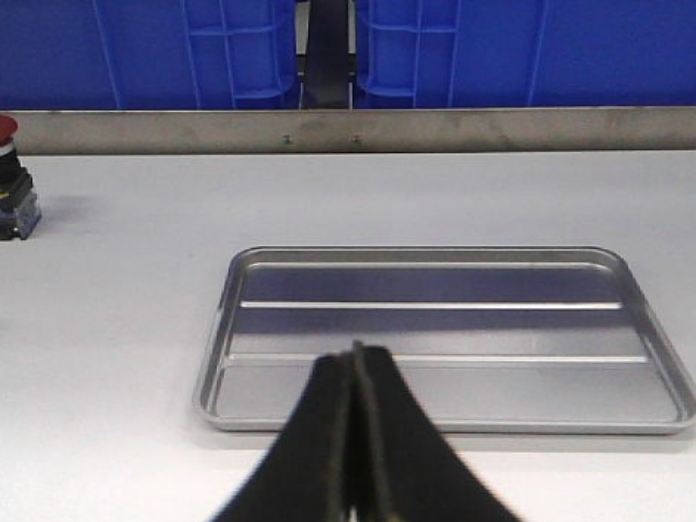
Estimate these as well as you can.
Prompt: 43 cm forward along the gripper axis — would that still leave it short of the tray @ <510, 341>? Answer yes or no.
Response: No

Prompt: Is the tray @ <510, 341> leftward or rightward of the gripper?
Response: Right

